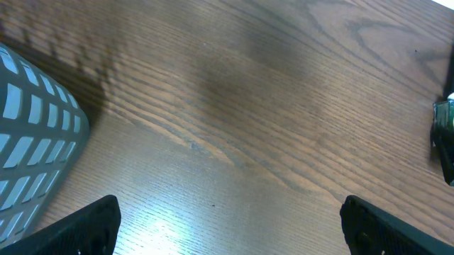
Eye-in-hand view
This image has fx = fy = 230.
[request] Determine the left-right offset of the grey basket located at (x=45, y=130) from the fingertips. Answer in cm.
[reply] Something like 14.8 cm left.
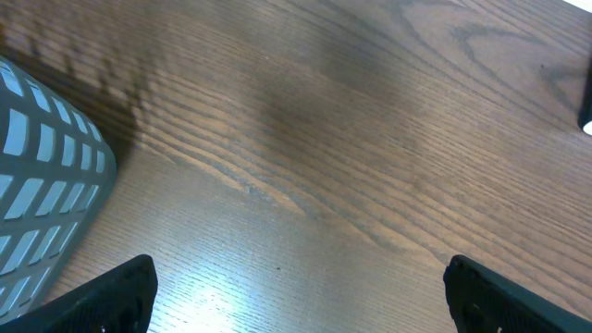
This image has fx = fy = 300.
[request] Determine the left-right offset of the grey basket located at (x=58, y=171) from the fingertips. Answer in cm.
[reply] Something like 14.8 cm left.
